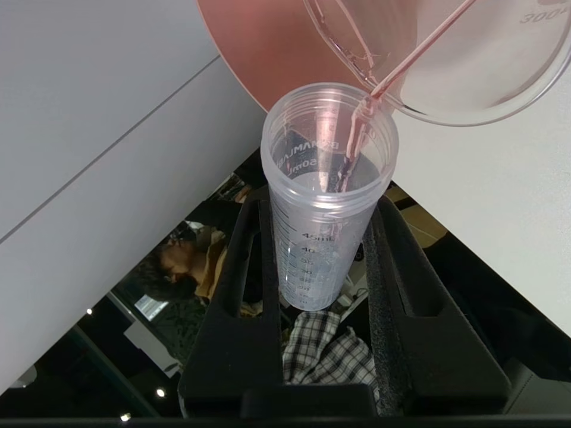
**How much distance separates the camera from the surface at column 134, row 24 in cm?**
approx. 30.8 cm

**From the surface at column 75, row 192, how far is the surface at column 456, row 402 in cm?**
approx. 43.5 cm

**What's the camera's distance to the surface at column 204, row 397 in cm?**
approx. 6.6 cm

